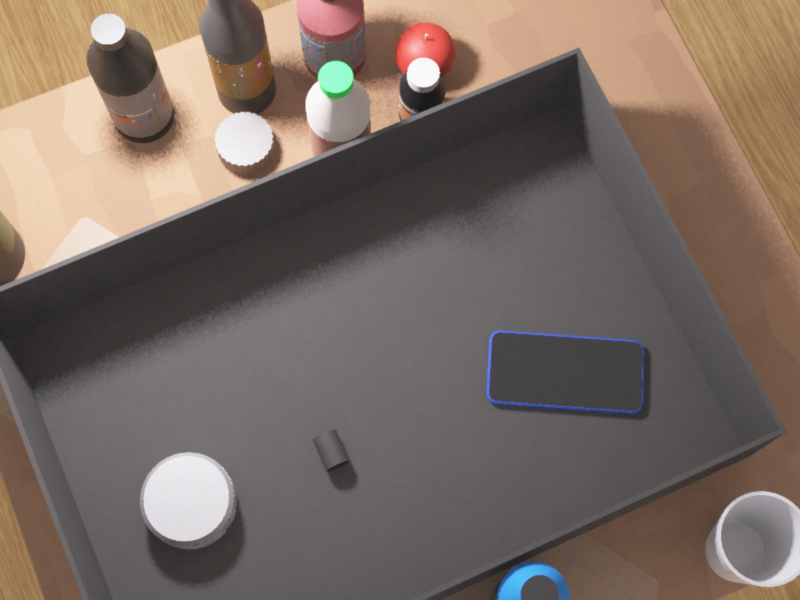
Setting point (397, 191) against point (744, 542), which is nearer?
point (744, 542)

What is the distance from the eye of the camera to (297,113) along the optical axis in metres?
1.367

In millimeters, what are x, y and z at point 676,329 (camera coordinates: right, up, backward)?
(268, -29, -1302)

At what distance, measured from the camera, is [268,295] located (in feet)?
4.293

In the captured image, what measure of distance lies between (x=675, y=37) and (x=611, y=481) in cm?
47.1

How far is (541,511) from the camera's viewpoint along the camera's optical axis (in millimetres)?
1251

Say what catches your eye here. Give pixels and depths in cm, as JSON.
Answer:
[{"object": "cup", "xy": [756, 541], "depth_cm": 124.3}, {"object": "bottle", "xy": [129, 80], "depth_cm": 123.1}]

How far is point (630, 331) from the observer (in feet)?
4.268

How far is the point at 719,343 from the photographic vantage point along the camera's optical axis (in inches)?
47.69

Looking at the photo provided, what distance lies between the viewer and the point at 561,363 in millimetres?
1283

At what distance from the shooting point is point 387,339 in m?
1.297

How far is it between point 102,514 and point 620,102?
0.654 metres

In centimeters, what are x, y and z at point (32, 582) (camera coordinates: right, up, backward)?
(-55.8, -42.9, -204.3)

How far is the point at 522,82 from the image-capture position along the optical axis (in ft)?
4.149

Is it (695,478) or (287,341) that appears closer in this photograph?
(695,478)

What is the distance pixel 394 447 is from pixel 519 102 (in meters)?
0.355

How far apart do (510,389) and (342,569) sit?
0.230m

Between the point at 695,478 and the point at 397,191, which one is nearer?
the point at 695,478
